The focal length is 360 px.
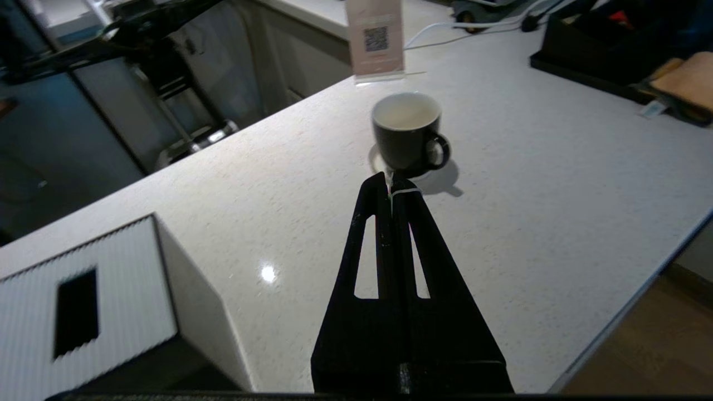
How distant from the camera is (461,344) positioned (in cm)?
7.1

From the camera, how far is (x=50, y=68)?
1.084 m

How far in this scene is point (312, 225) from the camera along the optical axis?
487 mm

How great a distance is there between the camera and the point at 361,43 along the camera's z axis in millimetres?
671

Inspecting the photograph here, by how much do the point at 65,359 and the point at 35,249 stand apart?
1.321ft

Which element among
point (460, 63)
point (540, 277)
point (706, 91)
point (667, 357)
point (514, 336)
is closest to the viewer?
point (514, 336)

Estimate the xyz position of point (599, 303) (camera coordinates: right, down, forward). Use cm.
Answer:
(25.1, 10.0, 37.1)

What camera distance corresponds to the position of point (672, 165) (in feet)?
1.561

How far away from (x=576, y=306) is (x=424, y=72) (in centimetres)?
51.4

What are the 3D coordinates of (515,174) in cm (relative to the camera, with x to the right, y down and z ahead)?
(22.2, -4.6, 50.4)

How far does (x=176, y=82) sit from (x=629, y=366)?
1758 mm

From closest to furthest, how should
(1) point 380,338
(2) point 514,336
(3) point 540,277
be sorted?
1. (1) point 380,338
2. (2) point 514,336
3. (3) point 540,277

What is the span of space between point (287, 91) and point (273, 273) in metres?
1.288

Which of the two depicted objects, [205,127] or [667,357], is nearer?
[667,357]

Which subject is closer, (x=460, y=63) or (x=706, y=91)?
(x=706, y=91)

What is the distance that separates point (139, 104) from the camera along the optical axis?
4.910 ft

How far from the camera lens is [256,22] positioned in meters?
1.426

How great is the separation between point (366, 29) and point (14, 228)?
161.5 centimetres

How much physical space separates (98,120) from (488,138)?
150.9 centimetres

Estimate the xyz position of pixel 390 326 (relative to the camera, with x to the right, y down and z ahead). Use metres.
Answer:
(0.007, 0.025, 0.076)

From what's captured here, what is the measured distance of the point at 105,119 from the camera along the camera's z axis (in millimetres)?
1425

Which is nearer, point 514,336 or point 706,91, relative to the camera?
point 514,336

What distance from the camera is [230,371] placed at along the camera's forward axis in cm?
31.3
